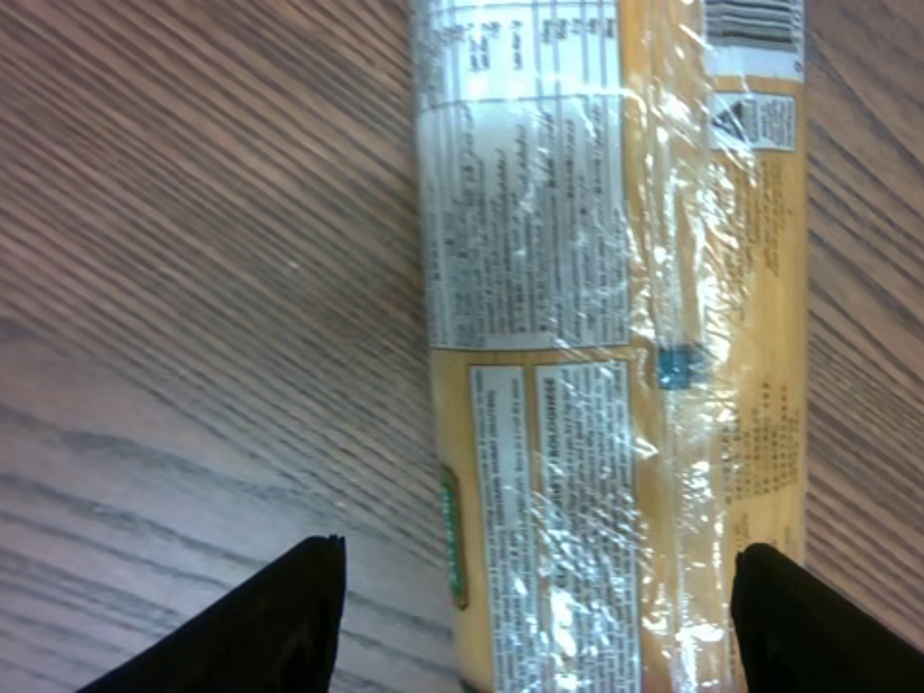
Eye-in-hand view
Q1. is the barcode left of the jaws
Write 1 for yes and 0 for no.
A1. 0

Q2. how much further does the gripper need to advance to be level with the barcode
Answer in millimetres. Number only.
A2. 59

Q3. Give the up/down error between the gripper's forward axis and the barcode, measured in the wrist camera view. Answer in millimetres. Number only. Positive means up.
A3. 77

